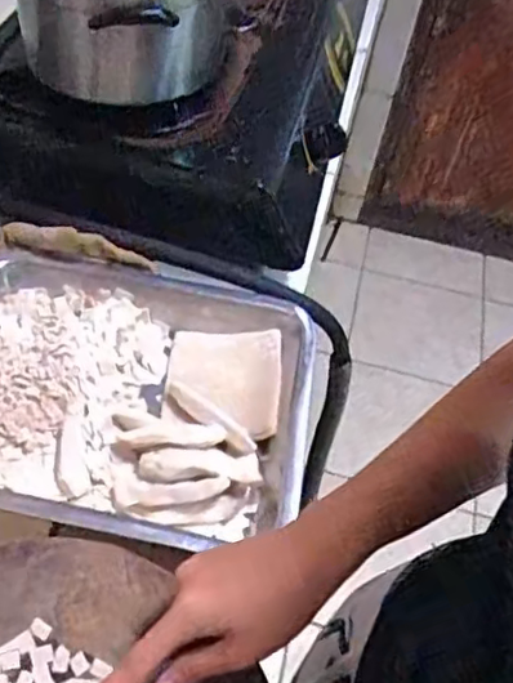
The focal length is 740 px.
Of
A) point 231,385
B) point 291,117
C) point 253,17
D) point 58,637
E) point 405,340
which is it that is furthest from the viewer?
point 405,340

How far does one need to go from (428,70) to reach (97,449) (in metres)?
1.491

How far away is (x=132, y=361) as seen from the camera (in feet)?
2.071

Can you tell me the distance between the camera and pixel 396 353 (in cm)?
184.4

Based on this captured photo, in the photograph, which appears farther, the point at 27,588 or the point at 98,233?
the point at 98,233

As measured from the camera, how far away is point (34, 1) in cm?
60.1

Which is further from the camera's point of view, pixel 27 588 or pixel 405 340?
pixel 405 340

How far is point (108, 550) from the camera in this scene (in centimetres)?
48.2

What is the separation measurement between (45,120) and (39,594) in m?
0.420

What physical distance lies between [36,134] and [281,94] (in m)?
0.266

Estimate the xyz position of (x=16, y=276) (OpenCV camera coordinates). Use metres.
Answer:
(-0.219, -0.059, 0.653)

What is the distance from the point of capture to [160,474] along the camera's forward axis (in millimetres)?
545

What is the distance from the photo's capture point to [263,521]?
0.568 metres

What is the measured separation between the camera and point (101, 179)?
0.685 metres

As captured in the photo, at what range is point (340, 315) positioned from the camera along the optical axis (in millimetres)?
1895

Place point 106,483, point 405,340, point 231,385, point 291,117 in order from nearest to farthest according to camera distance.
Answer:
1. point 106,483
2. point 231,385
3. point 291,117
4. point 405,340

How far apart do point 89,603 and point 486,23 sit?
63.75 inches

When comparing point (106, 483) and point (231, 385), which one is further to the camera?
point (231, 385)

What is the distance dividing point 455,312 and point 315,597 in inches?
63.88

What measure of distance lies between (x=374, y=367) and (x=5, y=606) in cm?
143.6

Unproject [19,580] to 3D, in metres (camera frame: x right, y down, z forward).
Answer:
(-0.149, 0.150, 0.458)

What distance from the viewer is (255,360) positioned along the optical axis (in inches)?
25.89

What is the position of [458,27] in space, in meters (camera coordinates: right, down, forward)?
(0.446, -0.703, 1.679)
